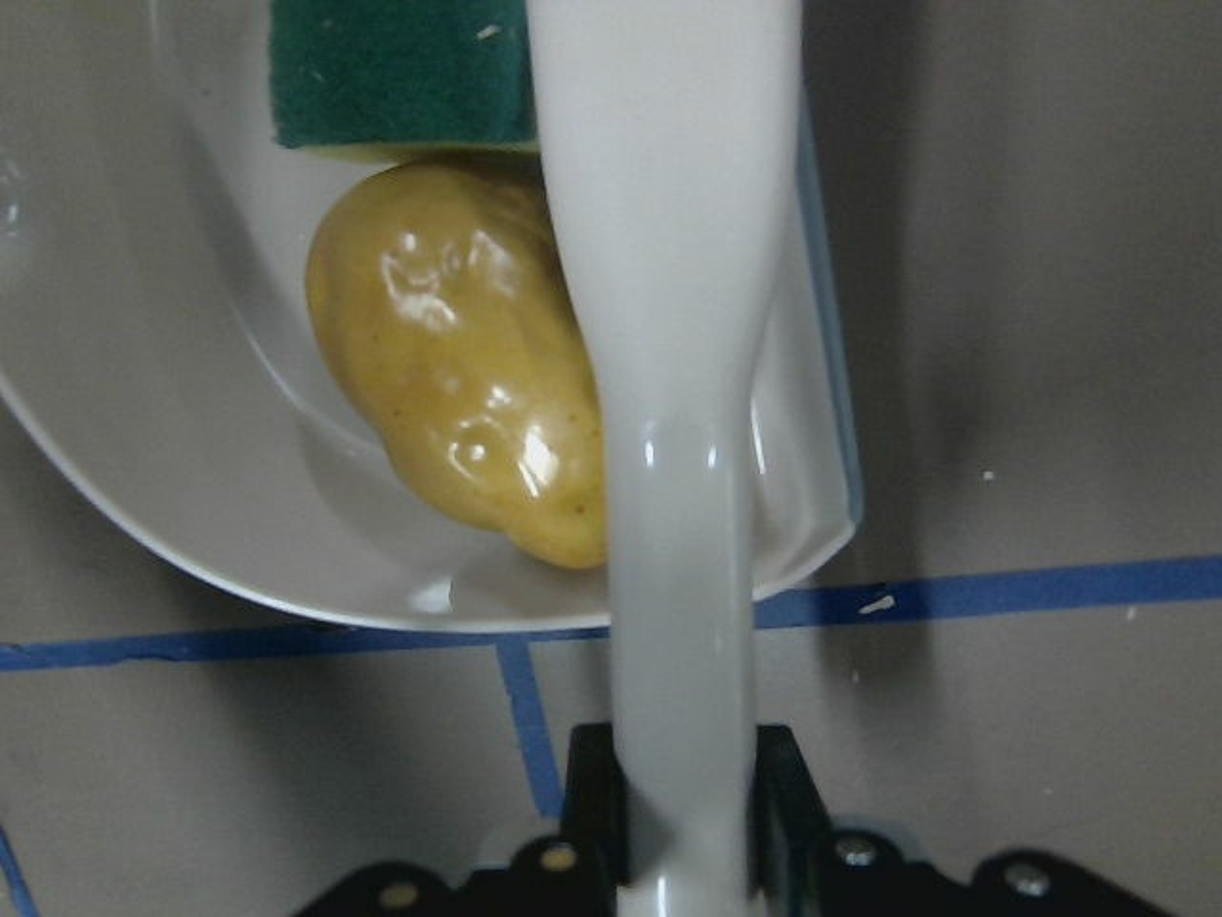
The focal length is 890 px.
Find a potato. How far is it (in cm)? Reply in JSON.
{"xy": [447, 335], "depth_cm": 16.9}
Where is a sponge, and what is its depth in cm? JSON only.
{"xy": [375, 75], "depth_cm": 16.8}
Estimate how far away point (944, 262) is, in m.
0.184
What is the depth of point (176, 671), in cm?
28.4
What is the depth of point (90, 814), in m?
0.317
